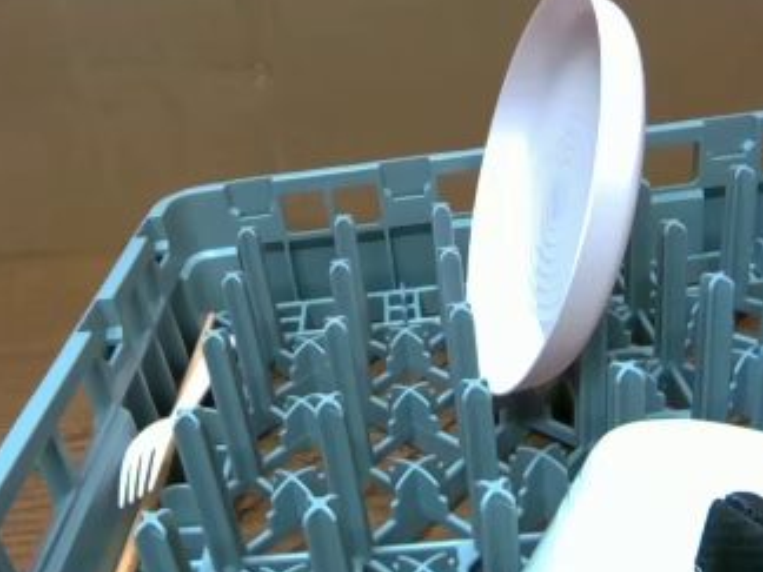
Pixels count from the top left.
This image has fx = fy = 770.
Relative to my fingers, the fork is on my left.
